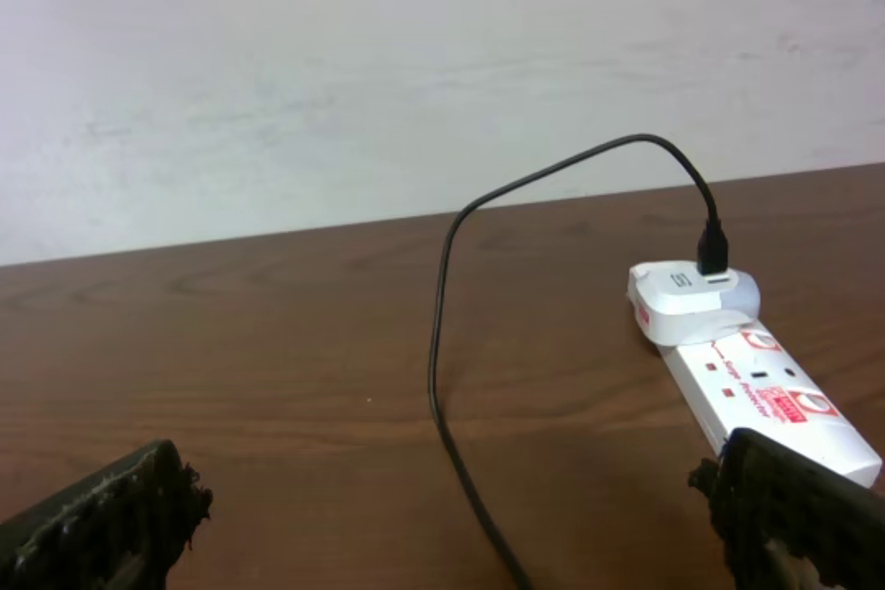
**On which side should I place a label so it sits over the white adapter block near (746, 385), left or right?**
Right

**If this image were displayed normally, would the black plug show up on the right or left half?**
Right

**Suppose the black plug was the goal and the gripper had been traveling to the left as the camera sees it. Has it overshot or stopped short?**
Overshot

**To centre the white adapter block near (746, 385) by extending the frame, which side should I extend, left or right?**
Right

